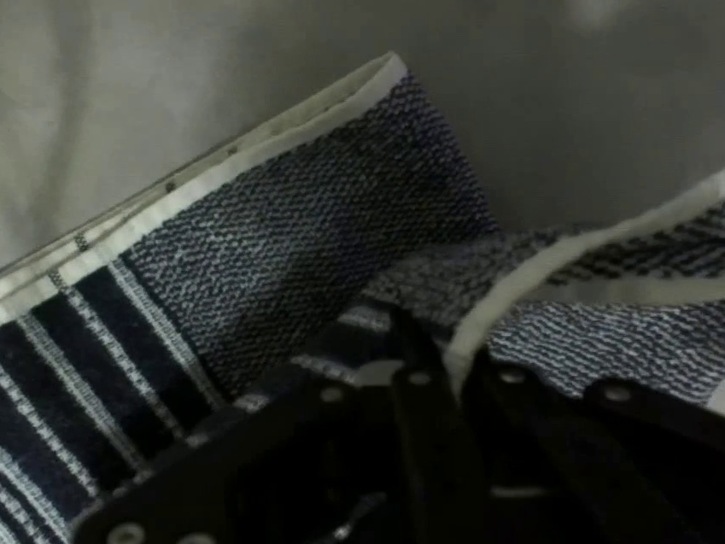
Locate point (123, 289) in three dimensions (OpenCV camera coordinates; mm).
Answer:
(-89, 6, 229)

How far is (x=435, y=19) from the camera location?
9.93 inches

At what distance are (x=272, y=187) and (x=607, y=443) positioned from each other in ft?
0.535

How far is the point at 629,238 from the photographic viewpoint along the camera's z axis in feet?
0.527

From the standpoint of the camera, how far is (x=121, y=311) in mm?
229

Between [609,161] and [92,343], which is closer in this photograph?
[92,343]

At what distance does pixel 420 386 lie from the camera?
0.125m

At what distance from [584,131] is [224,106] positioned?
0.156 m

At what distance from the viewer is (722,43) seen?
290 mm

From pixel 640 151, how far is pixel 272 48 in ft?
0.557

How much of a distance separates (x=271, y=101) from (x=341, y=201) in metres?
0.047

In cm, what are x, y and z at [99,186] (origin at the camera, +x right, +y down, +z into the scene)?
(-9.8, -3.2, 22.7)

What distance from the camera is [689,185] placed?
0.989 feet

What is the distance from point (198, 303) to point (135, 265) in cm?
2.7

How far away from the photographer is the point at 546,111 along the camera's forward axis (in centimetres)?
27.4

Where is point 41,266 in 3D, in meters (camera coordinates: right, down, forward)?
(-0.117, -0.002, 0.221)

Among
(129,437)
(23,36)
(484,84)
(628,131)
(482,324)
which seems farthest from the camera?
(628,131)

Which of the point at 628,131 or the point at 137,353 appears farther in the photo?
the point at 628,131

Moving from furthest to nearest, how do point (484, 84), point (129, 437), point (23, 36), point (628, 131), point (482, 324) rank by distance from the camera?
point (628, 131)
point (484, 84)
point (129, 437)
point (23, 36)
point (482, 324)

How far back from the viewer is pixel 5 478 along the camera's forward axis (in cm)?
22.6

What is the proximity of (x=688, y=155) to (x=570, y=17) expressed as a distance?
0.287ft

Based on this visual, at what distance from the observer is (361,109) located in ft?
0.776
